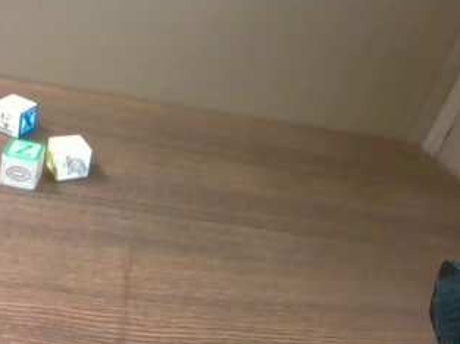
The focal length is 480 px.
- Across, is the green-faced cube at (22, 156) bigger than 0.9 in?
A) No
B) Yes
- B) Yes
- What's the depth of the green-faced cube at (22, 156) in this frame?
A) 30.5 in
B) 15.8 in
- B) 15.8 in
